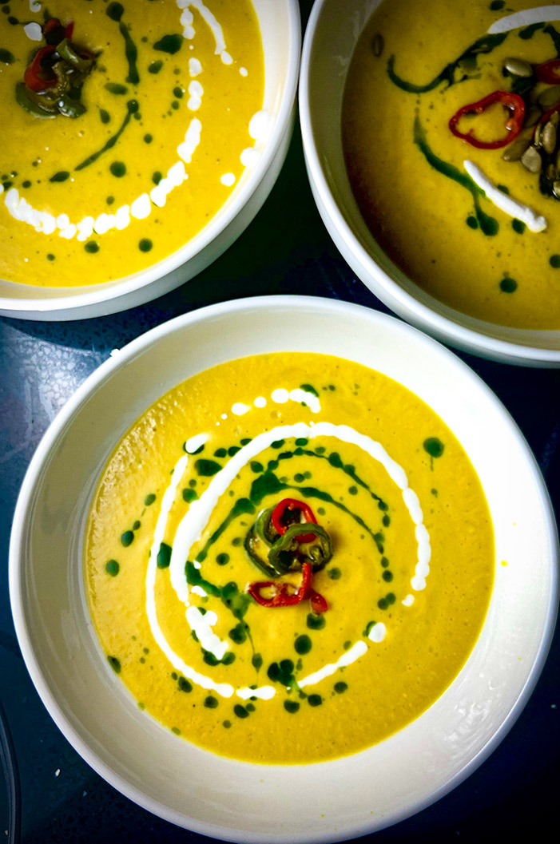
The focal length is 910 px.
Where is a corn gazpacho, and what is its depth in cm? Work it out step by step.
Location: (287, 559)
Endpoints: (168, 727), (406, 390)
Size in the image = √((406 − 168)² + (727 − 390)²) = 413 px
True size ≈ 14.6 cm
Depth = focal length × true size / size in the image = 910 × 14.6 / 413 = 32.2 cm
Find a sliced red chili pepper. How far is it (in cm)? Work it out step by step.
Location: (288, 593)
Endpoints: (248, 591), (322, 595)
Size in the image = √((322 − 248)² + (595 − 591)²) = 74 px
True size ≈ 2.6 cm
Depth = focal length × true size / size in the image = 910 × 2.6 / 74 = 32.0 cm
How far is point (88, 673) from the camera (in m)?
0.32
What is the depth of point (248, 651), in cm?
32.0
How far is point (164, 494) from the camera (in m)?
0.33
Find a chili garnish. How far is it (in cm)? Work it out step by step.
Location: (288, 553)
Endpoints: (285, 498), (291, 606)
Size in the image = √((291 − 285)² + (606 − 498)²) = 108 px
True size ≈ 3.7 cm
Depth = focal length × true size / size in the image = 910 × 3.7 / 108 = 31.2 cm
